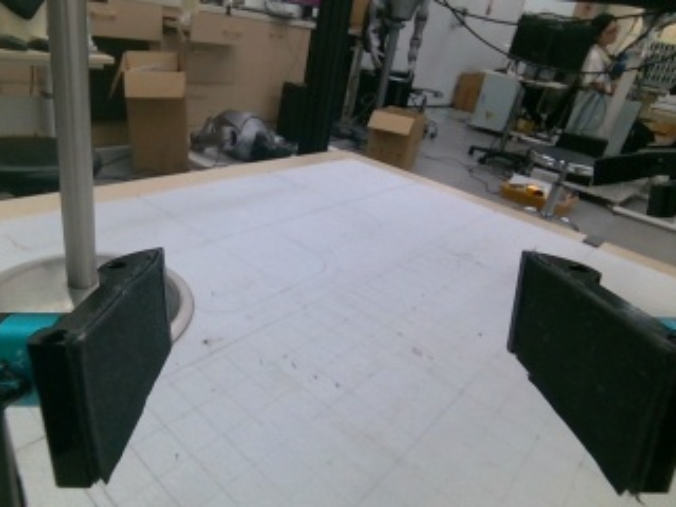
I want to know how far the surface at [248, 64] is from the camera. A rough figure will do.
121 inches

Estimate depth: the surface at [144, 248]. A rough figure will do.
15 inches

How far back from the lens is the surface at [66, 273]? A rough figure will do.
11 inches

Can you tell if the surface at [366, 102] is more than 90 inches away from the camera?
Yes

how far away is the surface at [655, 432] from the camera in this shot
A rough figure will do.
3 inches

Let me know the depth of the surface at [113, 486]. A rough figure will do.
8 inches

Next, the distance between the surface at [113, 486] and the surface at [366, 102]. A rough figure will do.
154 inches

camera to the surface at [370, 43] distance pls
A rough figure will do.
142 inches

